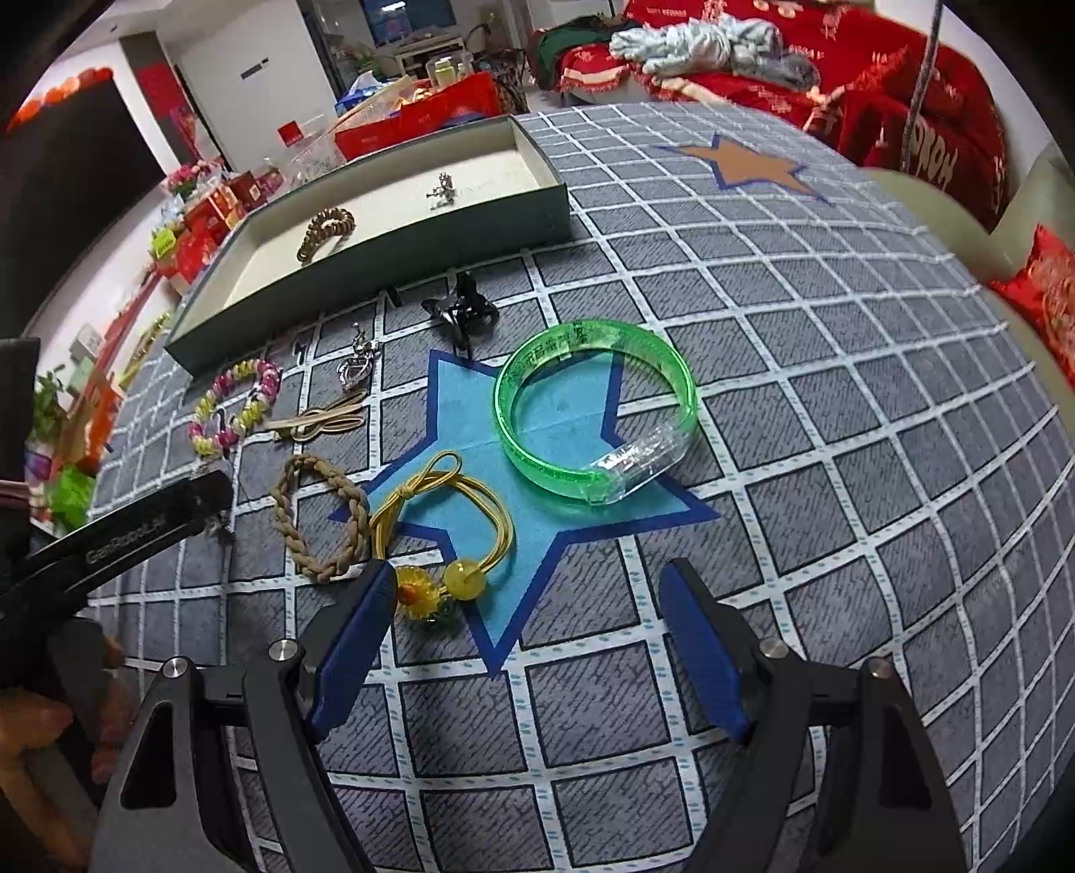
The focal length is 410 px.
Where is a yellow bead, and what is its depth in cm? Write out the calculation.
Pixel: (464, 580)
Edge pixels: (453, 561), (475, 598)
Size in pixels = sqrt((475 - 453)**2 + (598 - 561)**2) = 43 px
Actual size ~ 1.3 cm
Depth = focal length * actual size / size in pixels = 410 * 1.3 / 43 = 12.4 cm
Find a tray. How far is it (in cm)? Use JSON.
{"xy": [277, 292], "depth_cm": 20.0}
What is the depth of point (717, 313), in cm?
17.0
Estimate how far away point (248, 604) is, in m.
0.140
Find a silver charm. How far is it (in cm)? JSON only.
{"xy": [353, 371], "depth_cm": 18.7}
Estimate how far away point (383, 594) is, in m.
0.103
